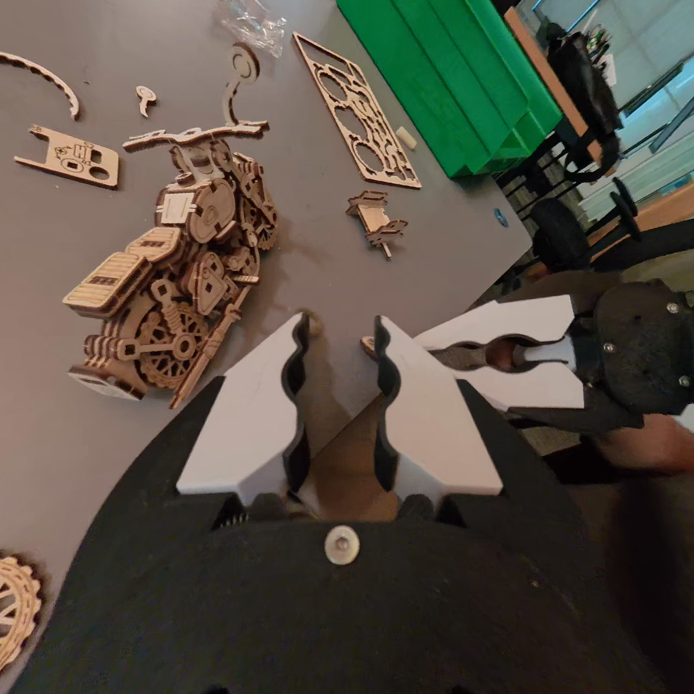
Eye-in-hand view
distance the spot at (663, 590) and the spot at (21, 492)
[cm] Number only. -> 28.8
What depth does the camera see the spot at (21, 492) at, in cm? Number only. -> 9.0
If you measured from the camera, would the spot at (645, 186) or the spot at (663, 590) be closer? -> spot at (663, 590)
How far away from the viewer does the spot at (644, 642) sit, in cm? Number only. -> 13.9
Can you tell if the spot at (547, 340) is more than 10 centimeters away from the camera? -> yes
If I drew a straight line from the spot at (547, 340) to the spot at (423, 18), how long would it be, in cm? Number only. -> 38.2
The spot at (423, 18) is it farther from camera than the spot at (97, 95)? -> yes
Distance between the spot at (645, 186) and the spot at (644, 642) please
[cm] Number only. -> 697.6
